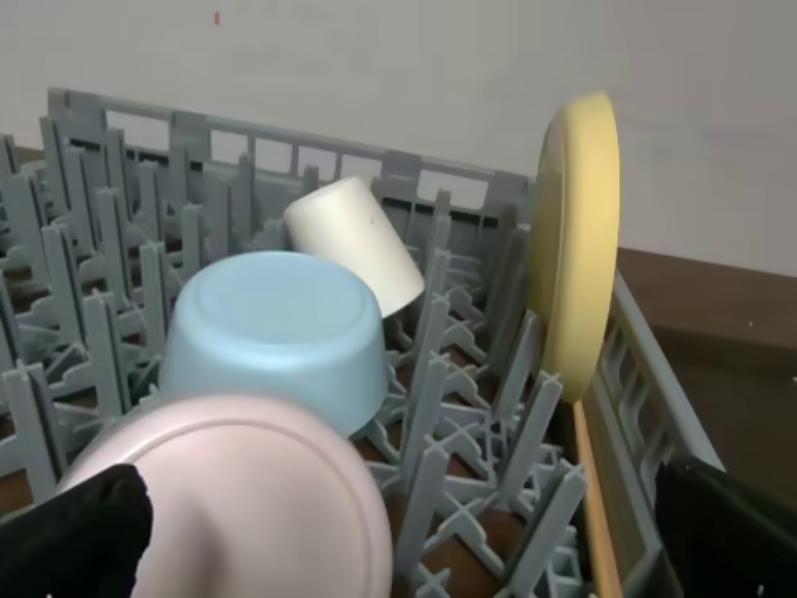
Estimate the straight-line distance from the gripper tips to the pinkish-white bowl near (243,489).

approximately 7.5 cm

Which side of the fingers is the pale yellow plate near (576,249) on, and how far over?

8.4 cm right

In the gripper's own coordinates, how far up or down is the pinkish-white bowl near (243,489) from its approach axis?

4.3 cm down

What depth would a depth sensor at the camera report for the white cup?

approximately 33.0 cm

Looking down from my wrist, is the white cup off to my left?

yes

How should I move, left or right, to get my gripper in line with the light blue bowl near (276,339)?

left

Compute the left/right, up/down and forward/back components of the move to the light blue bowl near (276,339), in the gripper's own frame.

5.2 cm left, 4.7 cm down, 13.3 cm forward

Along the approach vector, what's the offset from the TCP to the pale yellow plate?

approximately 16.5 cm

